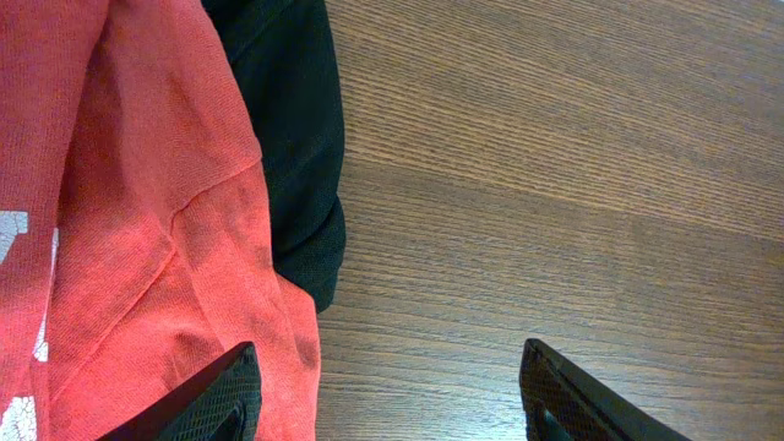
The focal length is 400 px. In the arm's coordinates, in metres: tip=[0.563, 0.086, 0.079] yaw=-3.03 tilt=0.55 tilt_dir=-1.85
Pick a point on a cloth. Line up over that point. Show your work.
Cloth: at (135, 189)
Spot straight below the gripper: (346, 305)
Offset right in the image ≈ -0.074 m
Offset up in the image ≈ 0.045 m
Image right, in the arm's axes = (cos(yaw), sin(yaw)) = (cos(-3.03), sin(-3.03)) = (-0.994, -0.111)
Image up, in the arm's axes = (-sin(yaw), cos(yaw)) = (0.111, -0.994)
Move = offset right × image right + offset up × image up = -0.074 × (-0.994, -0.111) + 0.045 × (0.111, -0.994) = (0.079, -0.037) m
Goal = tip + move = (0.563, 0.086) + (0.079, -0.037) = (0.642, 0.049) m
Distance to move = √(0.079² + (-0.037)²) = 0.087 m
Lined up before the move (within 0.02 m)? 0.087 ≥ 0.02, so no
